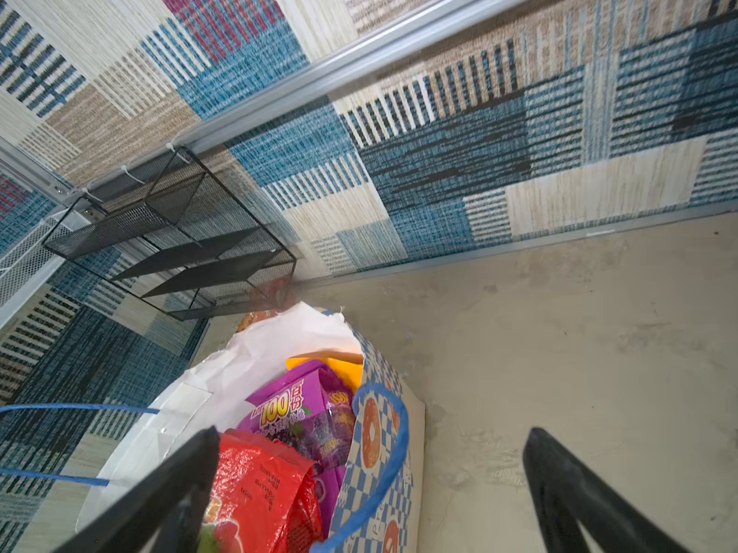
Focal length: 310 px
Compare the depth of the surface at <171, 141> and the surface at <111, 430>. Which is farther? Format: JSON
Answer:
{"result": "surface at <111, 430>"}
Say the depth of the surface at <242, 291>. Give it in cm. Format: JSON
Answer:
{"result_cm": 78.3}
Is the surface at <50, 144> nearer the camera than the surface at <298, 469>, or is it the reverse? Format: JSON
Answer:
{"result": "surface at <298, 469>"}
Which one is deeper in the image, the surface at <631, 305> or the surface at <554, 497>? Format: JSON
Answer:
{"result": "surface at <631, 305>"}
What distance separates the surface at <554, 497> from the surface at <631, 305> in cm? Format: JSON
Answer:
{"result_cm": 47.5}
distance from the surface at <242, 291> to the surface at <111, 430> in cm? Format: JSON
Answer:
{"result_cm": 39.8}
